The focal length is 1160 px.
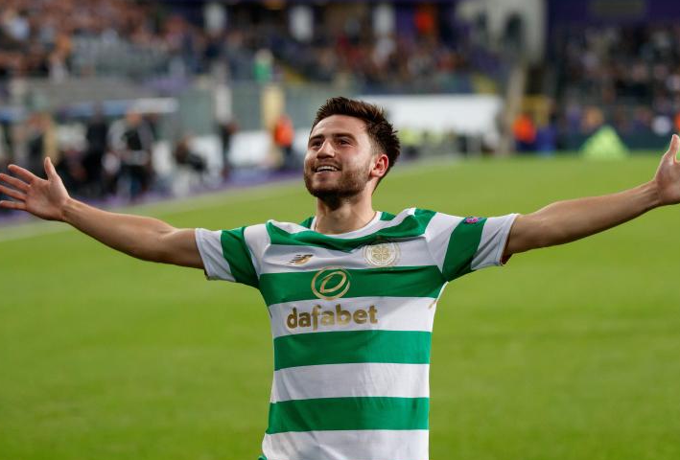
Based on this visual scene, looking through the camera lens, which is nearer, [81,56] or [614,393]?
[614,393]

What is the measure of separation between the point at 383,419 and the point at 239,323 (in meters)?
9.12

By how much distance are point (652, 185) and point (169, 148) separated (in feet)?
100

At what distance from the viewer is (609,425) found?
8281 mm

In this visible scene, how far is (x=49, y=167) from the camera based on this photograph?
14.8ft

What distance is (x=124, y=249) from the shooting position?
4230 mm

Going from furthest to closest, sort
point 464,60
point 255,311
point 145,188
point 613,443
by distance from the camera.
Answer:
point 464,60, point 145,188, point 255,311, point 613,443

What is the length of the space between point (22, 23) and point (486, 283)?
26.1 m

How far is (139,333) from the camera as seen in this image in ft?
39.8

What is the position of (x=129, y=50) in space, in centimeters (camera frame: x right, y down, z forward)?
(-683, -585, 3794)

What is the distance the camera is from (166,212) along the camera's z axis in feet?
82.4

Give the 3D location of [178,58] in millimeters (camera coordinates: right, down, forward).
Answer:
(-5756, -6116, 41652)

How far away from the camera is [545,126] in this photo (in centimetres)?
5251

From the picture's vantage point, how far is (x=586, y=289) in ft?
46.7

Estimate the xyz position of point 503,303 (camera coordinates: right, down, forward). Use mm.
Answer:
(1919, 863, 13619)

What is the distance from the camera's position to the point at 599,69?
191ft

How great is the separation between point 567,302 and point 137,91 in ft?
73.0

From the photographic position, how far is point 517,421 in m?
8.45

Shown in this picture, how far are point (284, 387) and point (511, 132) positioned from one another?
51.4m

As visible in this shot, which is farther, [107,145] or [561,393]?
[107,145]

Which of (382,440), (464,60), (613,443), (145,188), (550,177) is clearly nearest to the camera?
(382,440)

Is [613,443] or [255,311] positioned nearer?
[613,443]

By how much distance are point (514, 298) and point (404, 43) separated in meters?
47.0
